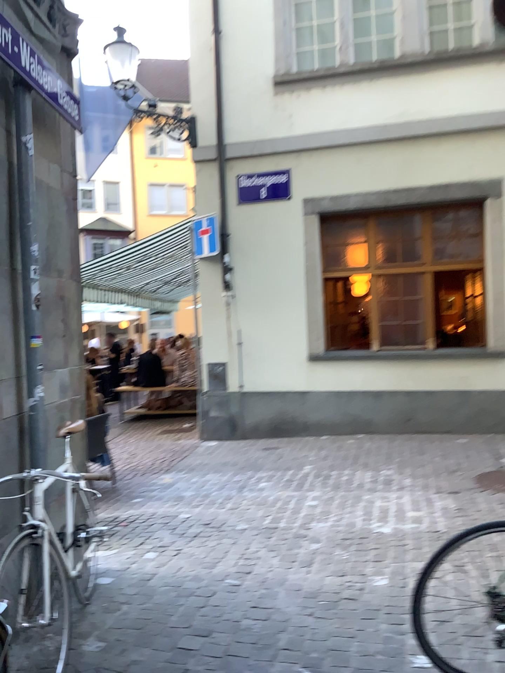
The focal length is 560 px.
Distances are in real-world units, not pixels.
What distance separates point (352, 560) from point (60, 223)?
2642mm

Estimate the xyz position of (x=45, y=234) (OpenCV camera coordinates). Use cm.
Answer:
(-114, -52, 307)

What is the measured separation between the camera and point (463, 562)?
3195 millimetres

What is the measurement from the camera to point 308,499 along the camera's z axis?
4723 millimetres

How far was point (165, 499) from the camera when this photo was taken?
16.3 feet

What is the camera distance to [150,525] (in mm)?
4242

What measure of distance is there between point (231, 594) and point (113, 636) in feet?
2.17

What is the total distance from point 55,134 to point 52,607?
2.46 metres

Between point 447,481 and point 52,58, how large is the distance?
446 centimetres

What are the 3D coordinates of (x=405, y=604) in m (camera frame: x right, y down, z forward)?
(0.77, 1.38, 2.80)

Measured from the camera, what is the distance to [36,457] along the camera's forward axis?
9.29 ft

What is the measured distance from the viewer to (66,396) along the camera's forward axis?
318cm

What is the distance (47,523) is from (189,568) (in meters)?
1.37

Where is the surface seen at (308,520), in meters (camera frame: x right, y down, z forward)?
(0.42, 1.43, 4.17)

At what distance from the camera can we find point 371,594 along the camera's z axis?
9.51 feet

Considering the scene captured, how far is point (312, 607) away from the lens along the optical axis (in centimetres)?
280

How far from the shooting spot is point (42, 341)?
3.05m
